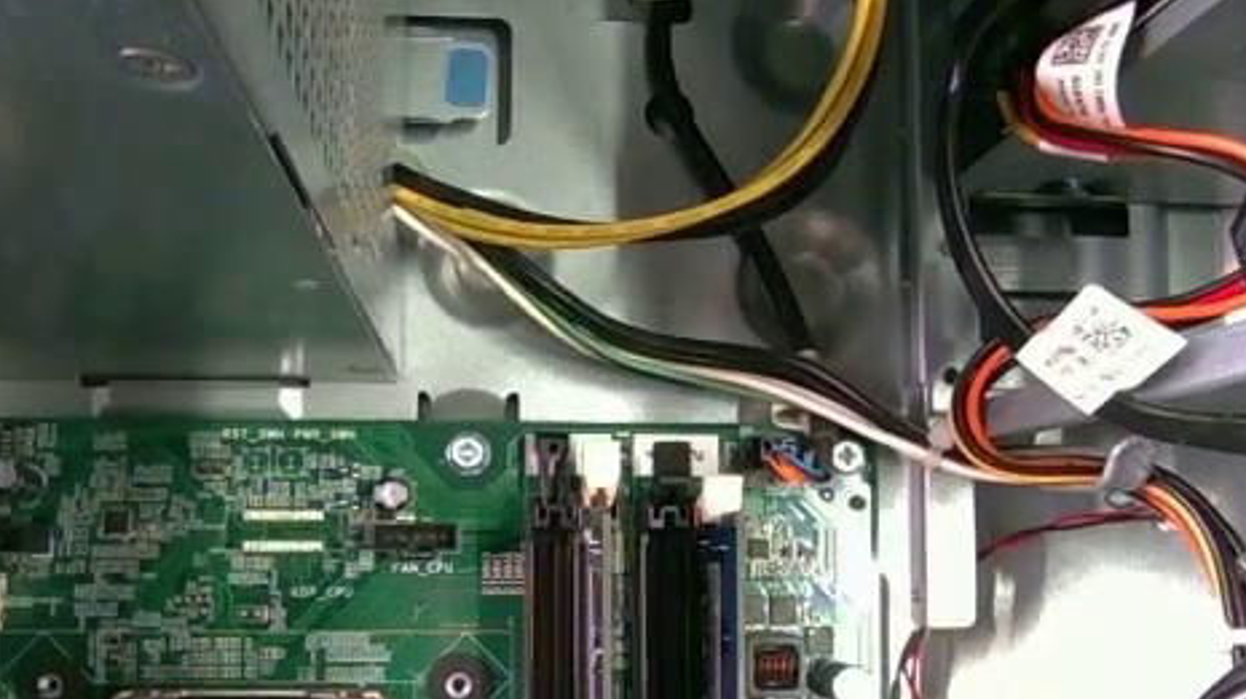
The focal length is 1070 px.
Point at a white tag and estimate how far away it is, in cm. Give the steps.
Pixel: (1102, 346)
Opposite edges: (1061, 310), (1135, 384)
Apparent span = √((1135 - 1061)² + (384 - 310)²) = 105 px
True span ≈ 1.4 cm
Depth = focal length × true span / apparent span = 1070 × 1.4 / 105 = 14.3 cm
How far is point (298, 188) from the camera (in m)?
0.10
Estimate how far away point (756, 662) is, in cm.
19.6
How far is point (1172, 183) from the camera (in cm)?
20.5
